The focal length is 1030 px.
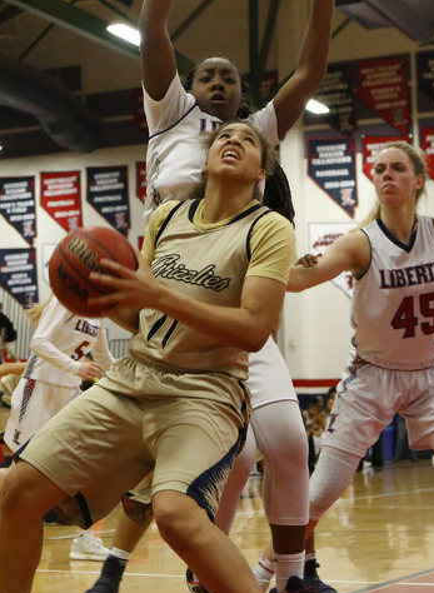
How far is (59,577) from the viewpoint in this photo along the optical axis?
514 centimetres

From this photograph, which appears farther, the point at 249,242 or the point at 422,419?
the point at 422,419

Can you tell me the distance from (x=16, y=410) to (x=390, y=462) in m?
11.7

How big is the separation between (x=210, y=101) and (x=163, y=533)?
5.48 ft

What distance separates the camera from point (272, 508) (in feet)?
11.7

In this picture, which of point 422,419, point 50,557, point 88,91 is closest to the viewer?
point 422,419

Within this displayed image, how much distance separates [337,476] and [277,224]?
1333 millimetres

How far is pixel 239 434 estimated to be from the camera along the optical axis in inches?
123

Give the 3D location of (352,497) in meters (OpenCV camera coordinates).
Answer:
(1.36, 2.02, 10.36)

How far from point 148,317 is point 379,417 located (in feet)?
4.48

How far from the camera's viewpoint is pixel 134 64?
2144 cm

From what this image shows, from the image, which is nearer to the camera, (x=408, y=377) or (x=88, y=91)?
(x=408, y=377)

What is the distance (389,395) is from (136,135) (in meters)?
17.6

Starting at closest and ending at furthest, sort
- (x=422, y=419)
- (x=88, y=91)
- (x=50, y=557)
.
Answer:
(x=422, y=419) → (x=50, y=557) → (x=88, y=91)

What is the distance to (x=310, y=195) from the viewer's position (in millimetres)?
19572

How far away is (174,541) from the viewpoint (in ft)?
9.02

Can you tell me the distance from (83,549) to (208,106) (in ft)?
10.0

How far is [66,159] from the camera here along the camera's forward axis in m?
21.9

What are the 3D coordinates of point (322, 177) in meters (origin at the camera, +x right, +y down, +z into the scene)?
(1.98, -2.25, 19.49)

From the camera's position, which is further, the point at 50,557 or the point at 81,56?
the point at 81,56

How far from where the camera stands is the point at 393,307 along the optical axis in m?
4.18

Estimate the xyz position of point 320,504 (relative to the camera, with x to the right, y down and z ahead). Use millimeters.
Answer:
(408, 818, 4040)

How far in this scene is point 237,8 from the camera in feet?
66.9
